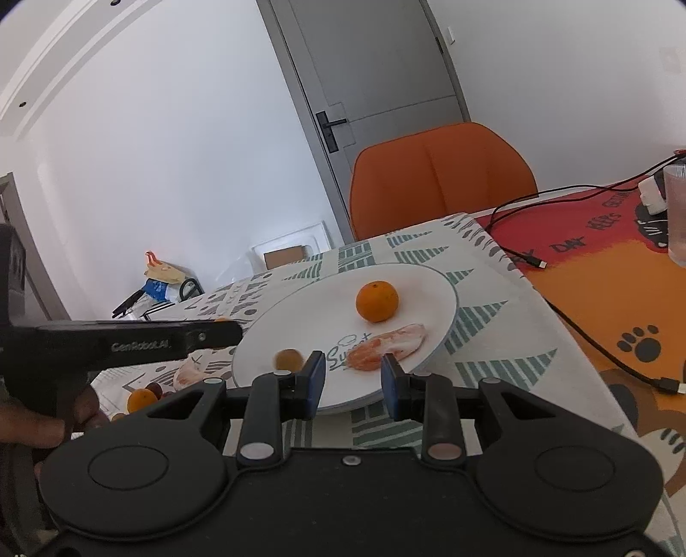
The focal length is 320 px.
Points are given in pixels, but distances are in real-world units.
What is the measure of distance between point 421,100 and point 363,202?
44.66 inches

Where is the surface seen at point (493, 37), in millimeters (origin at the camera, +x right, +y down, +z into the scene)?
(542, -944, 864)

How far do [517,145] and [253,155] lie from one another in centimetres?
135.5

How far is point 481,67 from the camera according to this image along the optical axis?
3.619ft

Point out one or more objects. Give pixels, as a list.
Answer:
- small brown kiwi-like fruit [287, 359]

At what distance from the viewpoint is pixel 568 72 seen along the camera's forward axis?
58.7 cm

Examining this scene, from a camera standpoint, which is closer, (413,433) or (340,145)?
(413,433)

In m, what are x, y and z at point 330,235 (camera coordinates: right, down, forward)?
(-0.125, -0.274, 1.818)

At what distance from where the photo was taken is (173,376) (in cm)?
32.4

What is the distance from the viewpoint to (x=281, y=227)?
5.929 ft

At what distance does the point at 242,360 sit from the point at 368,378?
116 millimetres

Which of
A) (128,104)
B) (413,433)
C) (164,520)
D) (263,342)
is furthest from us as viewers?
(128,104)

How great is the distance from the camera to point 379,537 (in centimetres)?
3.6

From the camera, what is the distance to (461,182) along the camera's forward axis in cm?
76.2

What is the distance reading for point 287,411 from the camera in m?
0.091

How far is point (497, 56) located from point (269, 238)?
1528mm

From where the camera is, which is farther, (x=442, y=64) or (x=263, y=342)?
(x=442, y=64)

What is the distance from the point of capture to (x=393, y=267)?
0.337 metres
